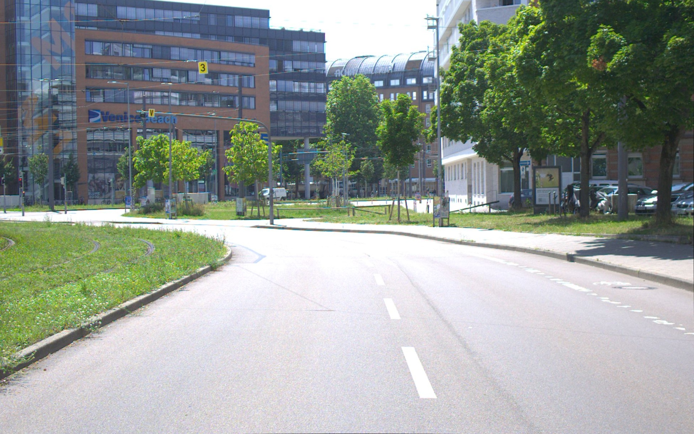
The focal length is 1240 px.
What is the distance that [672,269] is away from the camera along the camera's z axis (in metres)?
24.3

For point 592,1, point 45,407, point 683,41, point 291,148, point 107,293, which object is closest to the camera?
point 45,407

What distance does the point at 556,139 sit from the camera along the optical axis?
179 feet

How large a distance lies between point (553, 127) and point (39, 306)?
4079cm

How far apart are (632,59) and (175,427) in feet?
72.7

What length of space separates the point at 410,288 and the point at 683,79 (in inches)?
408

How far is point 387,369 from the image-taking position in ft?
36.4

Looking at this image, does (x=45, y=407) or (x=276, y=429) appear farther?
(x=45, y=407)

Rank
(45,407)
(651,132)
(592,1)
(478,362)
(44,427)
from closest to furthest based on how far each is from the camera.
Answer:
(44,427)
(45,407)
(478,362)
(592,1)
(651,132)

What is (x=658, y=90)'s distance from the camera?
107 ft

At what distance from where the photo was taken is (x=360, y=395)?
382 inches

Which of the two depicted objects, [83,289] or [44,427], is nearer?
[44,427]

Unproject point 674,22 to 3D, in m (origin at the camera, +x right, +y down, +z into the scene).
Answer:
(7.71, -4.42, 28.98)

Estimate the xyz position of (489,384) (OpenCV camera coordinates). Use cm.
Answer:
(121, 143, 1033)

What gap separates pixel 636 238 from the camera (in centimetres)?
3547

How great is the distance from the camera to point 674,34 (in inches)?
1137

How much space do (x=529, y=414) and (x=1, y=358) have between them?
14.6 ft

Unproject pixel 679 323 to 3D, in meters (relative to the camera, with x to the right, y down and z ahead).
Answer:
(4.23, 1.39, 15.65)

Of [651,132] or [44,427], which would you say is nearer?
[44,427]

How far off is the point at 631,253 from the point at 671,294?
33.9 ft

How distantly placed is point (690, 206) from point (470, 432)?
3733cm

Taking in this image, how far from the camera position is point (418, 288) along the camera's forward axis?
2122 centimetres

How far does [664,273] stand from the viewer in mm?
23630
